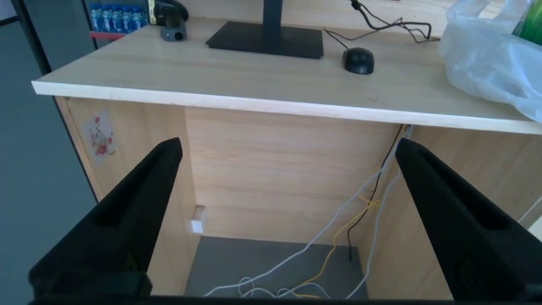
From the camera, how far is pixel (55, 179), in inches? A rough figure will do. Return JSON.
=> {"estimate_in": 57}
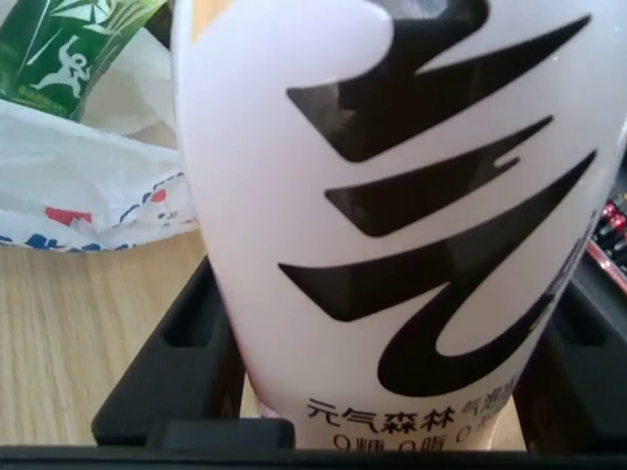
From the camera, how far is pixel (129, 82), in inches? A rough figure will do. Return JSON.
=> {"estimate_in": 15}
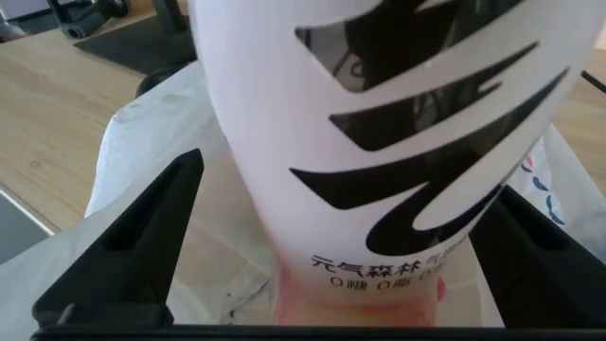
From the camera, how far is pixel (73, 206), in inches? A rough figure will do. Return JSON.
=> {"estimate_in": 10}
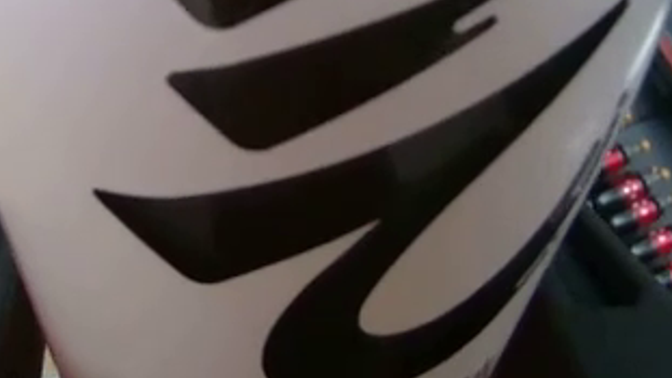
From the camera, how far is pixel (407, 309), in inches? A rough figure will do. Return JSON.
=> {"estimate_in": 3}
